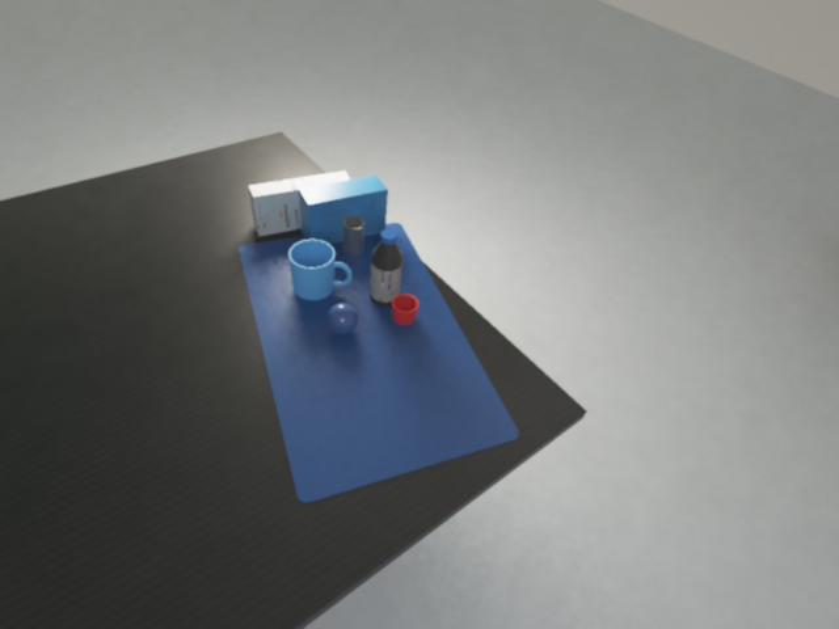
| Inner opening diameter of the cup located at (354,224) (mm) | 45 |
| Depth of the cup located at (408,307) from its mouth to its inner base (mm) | 33 |
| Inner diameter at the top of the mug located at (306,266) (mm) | 84 |
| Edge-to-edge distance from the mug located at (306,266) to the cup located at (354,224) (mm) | 83 |
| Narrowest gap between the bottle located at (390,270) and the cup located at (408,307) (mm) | 10 |
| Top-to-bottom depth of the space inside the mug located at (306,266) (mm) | 82 |
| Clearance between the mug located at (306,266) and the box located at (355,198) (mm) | 77 |
